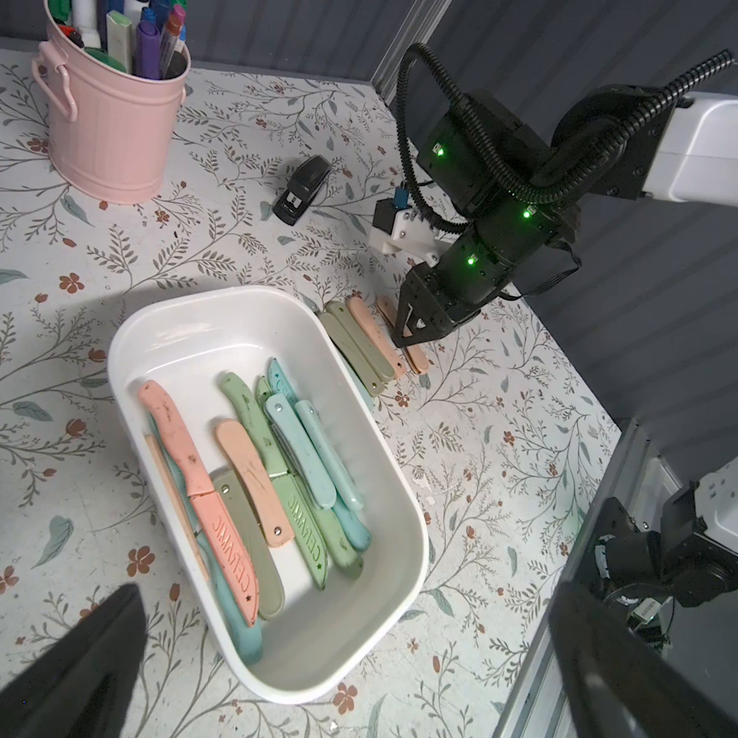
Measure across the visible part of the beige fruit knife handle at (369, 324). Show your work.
Real size: about 10.0 cm
Edges: (350, 297), (404, 374)
Size in pixels = sqrt((404 - 350)^2 + (374 - 297)^2) = 94 px
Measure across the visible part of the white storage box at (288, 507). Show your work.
Real size: about 24.5 cm
Edges: (193, 295), (357, 662)
Size in pixels = sqrt((357 - 193)^2 + (662 - 295)^2) = 402 px
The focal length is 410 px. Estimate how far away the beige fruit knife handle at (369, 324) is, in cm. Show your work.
Distance = focal length * real size / size in pixels = 410 * 10.0 / 94 = 43.6 cm
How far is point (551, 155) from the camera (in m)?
0.310
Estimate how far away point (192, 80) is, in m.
0.494
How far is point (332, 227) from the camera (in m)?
0.515
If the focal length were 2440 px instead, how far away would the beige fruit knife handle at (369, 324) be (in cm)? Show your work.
Distance = focal length * real size / size in pixels = 2440 * 10.0 / 94 = 259.6 cm
